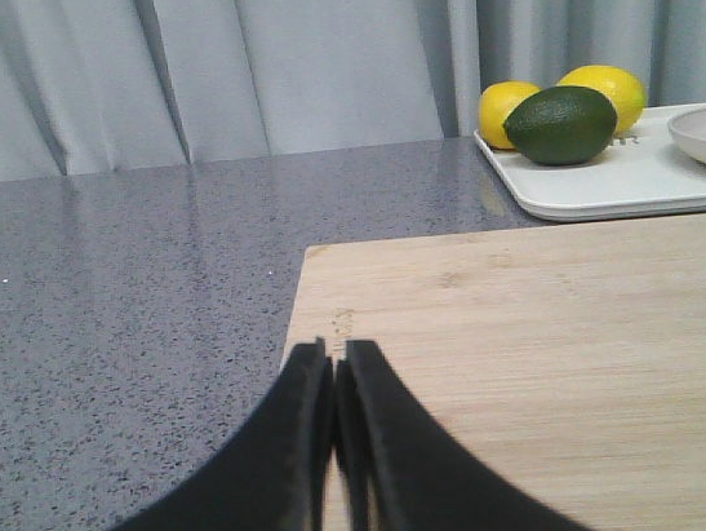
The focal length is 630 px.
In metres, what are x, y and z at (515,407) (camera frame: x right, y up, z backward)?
(0.057, -0.050, -0.230)

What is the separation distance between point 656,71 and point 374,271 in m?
0.478

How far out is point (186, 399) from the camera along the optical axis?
0.922ft

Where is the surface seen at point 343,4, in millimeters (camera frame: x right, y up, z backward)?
(-9, 252, -606)

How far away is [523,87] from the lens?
566 mm

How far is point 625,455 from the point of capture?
20.5 cm

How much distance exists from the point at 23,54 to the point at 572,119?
0.516 metres

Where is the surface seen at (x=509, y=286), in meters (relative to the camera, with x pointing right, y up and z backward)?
(0.076, -0.010, -0.315)

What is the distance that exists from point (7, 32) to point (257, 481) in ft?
2.205

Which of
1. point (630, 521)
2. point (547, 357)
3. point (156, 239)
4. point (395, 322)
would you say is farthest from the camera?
point (156, 239)

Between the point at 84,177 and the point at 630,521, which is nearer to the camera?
the point at 630,521

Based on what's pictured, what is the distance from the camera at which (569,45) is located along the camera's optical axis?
0.662m

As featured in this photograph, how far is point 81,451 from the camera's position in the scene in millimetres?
256

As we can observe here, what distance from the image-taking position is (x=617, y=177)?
48.8 centimetres

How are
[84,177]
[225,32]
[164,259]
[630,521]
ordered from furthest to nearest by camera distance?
[84,177], [225,32], [164,259], [630,521]

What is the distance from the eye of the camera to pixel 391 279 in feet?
1.093

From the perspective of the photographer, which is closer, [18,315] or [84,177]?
[18,315]

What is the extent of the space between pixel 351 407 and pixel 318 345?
2.0 centimetres

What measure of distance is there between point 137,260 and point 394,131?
0.325 metres

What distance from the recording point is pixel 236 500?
6.6cm

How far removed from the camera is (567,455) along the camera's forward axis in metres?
0.207

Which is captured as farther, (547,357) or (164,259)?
(164,259)
